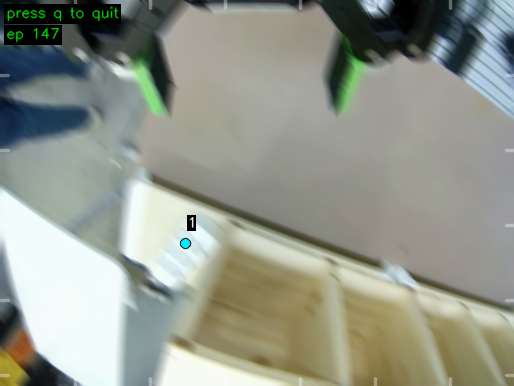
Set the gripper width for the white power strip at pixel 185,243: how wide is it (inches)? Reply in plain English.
Maybe 2.8 in.
